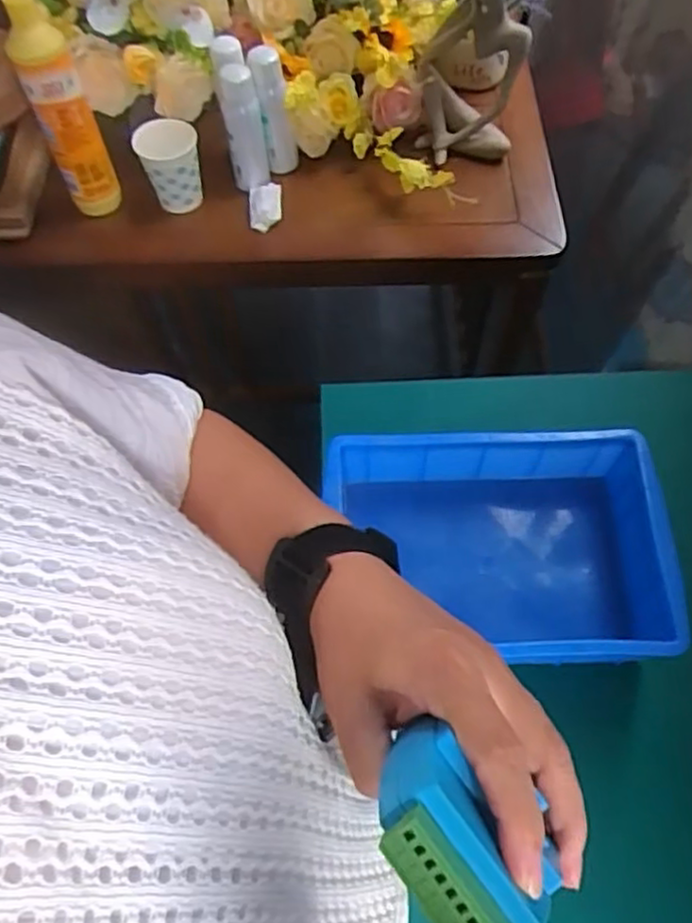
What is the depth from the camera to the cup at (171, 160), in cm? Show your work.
Opposite edges: (168, 118), (168, 213)
Actual size across the line of sight ≈ 11.6 cm
Size in pixels = 213 - 118 = 95 px
Focal length ≈ 710 px
Depth = focal length · actual size / size in pixels = 710 · 11.6 / 95 = 86.7 cm
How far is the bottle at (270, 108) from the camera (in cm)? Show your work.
Opposite edges: (260, 45), (288, 173)
Actual size across the line of sight ≈ 16.0 cm
Size in pixels = √((288 - 260)² + (173 - 45)²) = 131 px
Depth = focal length · actual size / size in pixels = 710 · 16.0 / 131 = 86.7 cm
